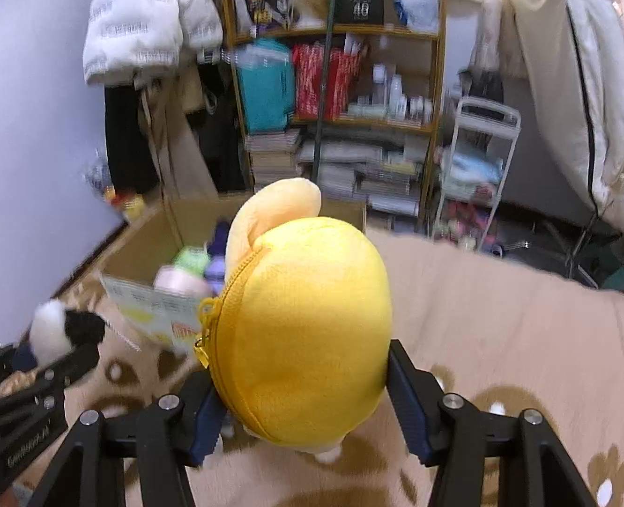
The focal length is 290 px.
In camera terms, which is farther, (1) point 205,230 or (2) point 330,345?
(1) point 205,230

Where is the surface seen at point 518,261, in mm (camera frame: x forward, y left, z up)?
(914, -802, -18)

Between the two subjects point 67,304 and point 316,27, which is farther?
point 316,27

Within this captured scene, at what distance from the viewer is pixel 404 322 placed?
0.311 m

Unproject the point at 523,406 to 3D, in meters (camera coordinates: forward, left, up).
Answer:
(0.215, -0.228, -0.159)

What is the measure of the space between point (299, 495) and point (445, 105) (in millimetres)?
1014

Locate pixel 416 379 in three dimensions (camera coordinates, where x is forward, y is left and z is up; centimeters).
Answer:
(8.5, -3.5, -4.1)

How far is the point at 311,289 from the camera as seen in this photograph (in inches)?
3.52

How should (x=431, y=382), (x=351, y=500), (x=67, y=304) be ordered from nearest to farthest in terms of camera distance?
1. (x=431, y=382)
2. (x=351, y=500)
3. (x=67, y=304)

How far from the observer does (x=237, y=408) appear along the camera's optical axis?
8.1cm

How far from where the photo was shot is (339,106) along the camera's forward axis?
34.19 inches

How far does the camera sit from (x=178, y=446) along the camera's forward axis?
0.189ft

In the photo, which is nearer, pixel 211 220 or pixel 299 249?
pixel 299 249

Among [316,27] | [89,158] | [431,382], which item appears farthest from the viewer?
[89,158]

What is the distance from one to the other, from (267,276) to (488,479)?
0.281 m

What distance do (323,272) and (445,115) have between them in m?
0.972

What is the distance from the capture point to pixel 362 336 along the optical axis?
9.3 centimetres

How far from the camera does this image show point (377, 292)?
0.322 ft

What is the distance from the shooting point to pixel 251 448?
21.7cm

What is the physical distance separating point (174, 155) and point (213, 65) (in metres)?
0.400

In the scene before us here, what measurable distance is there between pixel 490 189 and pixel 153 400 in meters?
0.907

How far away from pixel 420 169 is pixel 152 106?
0.982 meters

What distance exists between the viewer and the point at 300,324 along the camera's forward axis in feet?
0.284
